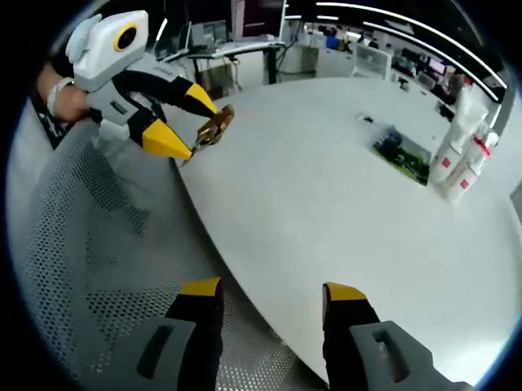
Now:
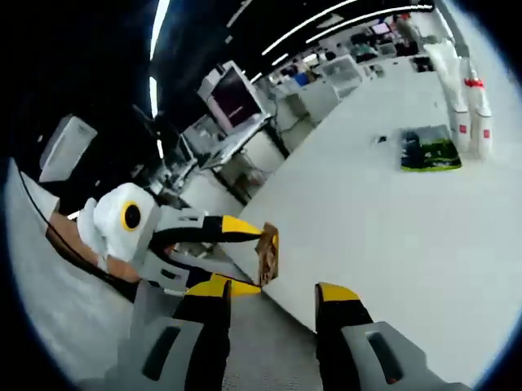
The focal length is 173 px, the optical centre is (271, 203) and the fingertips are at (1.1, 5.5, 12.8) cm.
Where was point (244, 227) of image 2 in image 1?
[205, 100]
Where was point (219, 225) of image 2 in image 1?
[187, 87]
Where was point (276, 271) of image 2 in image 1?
[216, 141]
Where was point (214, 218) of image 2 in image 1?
[185, 81]
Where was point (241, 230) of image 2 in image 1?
[201, 100]
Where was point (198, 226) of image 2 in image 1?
[168, 79]
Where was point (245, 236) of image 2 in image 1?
[200, 109]
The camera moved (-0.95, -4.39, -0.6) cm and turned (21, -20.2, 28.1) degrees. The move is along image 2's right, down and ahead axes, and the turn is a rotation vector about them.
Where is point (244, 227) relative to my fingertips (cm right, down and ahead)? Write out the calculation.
Match in image 1: (205, 100)
Lens distortion: too large to triangulate
Estimated depth: about 18.0 cm
Right of the camera = (x - centre x) * depth / focal length = (244 - 271) * 18.0 / 173 = -2.8 cm
Down from the camera = (y - centre y) * depth / focal length = (227 - 203) * 18.0 / 173 = 2.5 cm
From the fingertips = (right, down, depth) - fingertips = (-2.8, 2.5, 18.0) - (1.1, 5.5, 12.8) = (-3.9, -3.0, 5.2) cm
Would the fingertips close on that exact spot? no
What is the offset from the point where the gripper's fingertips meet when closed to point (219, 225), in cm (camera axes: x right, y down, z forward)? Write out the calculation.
Match in image 1: (187, 87)
Lens distortion: too large to triangulate
Estimated depth: about 17.7 cm
Right of the camera: about -5.5 cm
Down from the camera: about 2.3 cm
From the fingertips = (right, down, depth) - fingertips = (-5.5, 2.3, 17.7) - (1.1, 5.5, 12.8) = (-6.6, -3.2, 4.9) cm
Would the fingertips close on that exact spot? no
